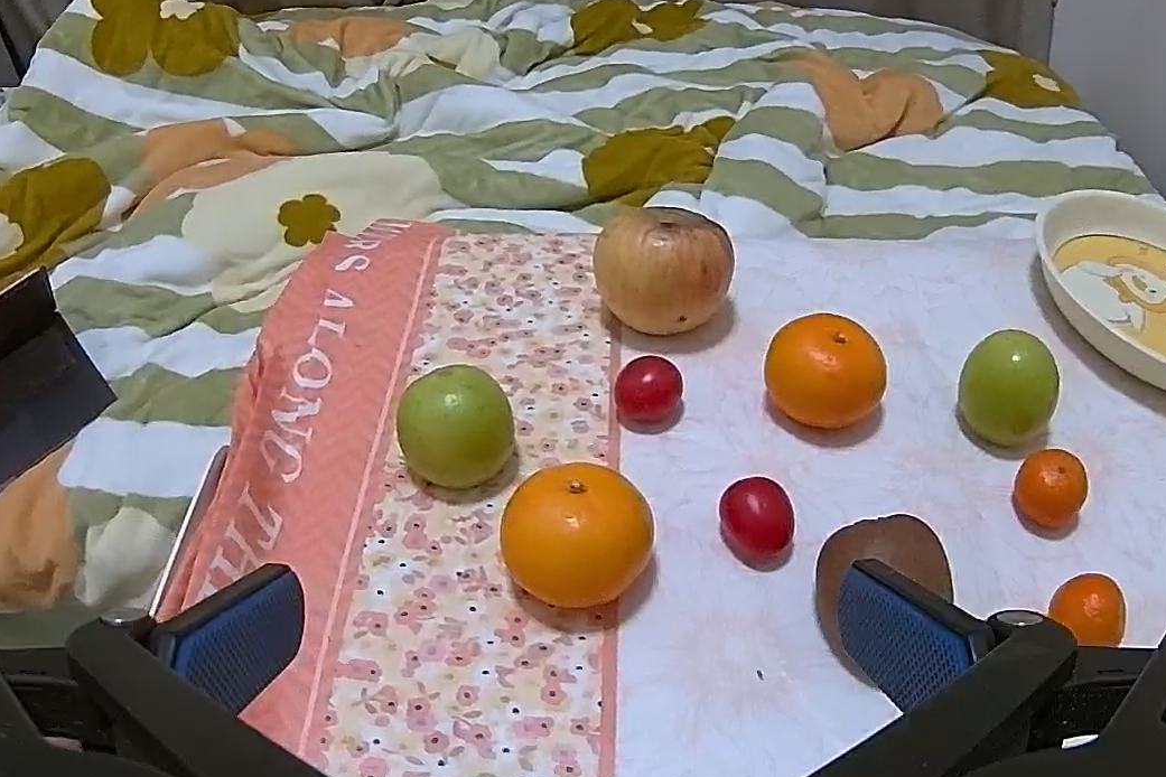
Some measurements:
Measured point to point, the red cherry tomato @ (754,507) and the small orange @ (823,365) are 0.080 m apart.
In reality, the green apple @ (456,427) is 0.050 m wide.
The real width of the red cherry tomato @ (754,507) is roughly 0.030 m.
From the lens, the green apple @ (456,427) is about 0.347 m away.
